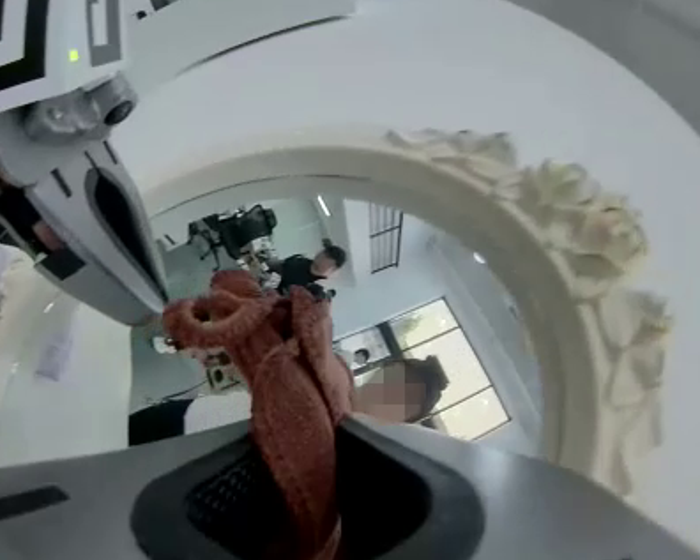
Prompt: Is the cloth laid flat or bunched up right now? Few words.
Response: bunched up in the gripper

Prompt: Quick one: depth of the surface at <235, 200> in cm?
Response: 27.0

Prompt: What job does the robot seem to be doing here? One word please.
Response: wiping

Prompt: Which is closer to the camera if you compare the red cloth located at <281, 403> and the surface at <407, 184>?
Response: red cloth located at <281, 403>

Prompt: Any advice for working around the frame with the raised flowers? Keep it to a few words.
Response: don't knock the raised flowers

Prompt: Give the depth of the surface at <283, 179> relative to the camera. [cm]
Response: 25.2

